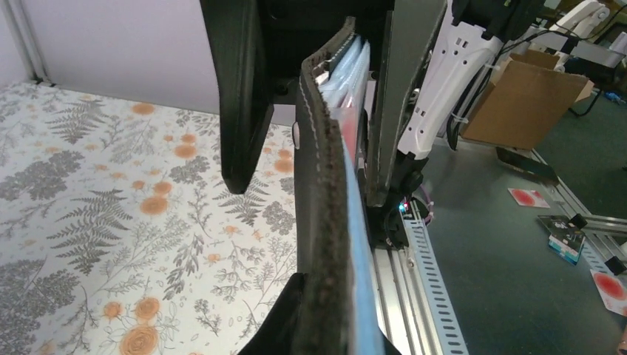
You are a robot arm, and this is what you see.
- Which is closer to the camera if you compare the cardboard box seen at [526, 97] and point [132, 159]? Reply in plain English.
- For the cardboard box seen at [526, 97] versus point [132, 159], closer to the camera is point [132, 159].
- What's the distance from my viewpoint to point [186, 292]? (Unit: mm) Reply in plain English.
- The distance between the lens and point [186, 292] is 426 mm.
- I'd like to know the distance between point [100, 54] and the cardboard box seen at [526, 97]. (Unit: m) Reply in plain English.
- Point [100, 54] and the cardboard box seen at [526, 97] sit about 1.031 m from each other.
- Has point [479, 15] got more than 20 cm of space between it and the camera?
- yes
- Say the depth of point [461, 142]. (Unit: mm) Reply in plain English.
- The distance from the camera to point [461, 142] is 883 mm.
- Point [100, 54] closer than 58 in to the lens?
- yes
